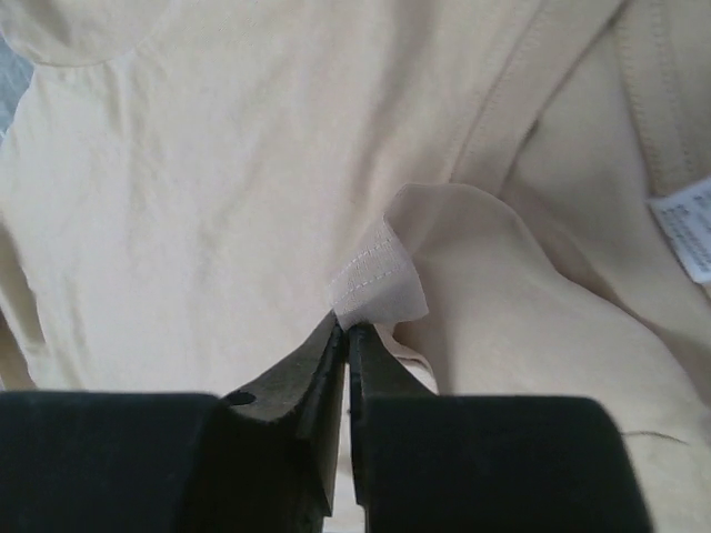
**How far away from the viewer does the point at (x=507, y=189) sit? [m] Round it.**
About 0.15 meters.

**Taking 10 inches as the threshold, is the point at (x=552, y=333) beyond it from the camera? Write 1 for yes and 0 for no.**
0

